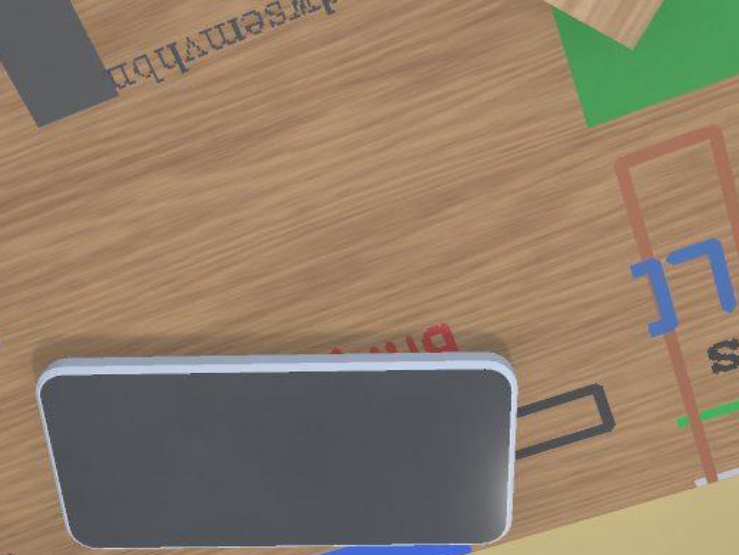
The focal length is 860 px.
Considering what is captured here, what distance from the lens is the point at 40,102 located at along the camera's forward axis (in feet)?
0.768

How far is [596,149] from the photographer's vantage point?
23.4 cm

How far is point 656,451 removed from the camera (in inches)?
10.91

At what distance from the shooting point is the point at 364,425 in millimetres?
266

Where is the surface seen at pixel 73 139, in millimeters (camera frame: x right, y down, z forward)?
(-81, -38, 238)

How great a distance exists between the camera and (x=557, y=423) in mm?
274

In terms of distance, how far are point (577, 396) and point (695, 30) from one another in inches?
4.49

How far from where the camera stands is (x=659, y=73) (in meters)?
0.225

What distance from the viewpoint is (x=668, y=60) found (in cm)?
22.3

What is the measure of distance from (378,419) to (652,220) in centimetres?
10.0

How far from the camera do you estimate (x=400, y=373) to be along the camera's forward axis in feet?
0.846

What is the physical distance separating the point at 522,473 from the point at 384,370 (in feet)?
0.208

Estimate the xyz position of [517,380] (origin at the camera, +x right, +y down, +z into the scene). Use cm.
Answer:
(4.6, 3.2, 26.7)
